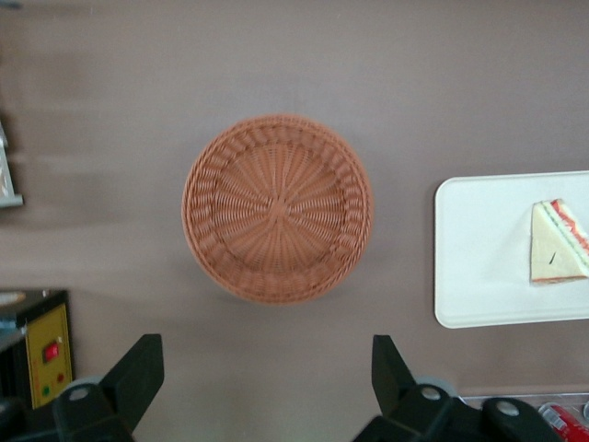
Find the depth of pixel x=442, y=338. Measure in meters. Pixel x=442, y=338 sits 0.642 m from the camera.
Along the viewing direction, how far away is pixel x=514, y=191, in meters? Relative to the camera, pixel x=514, y=191 sits at a depth of 0.610 m.
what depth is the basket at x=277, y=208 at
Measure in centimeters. The basket at x=277, y=208 lies at roughly 58.7 cm from the camera.
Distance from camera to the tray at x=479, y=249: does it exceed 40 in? Nope
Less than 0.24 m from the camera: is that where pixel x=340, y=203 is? Nope
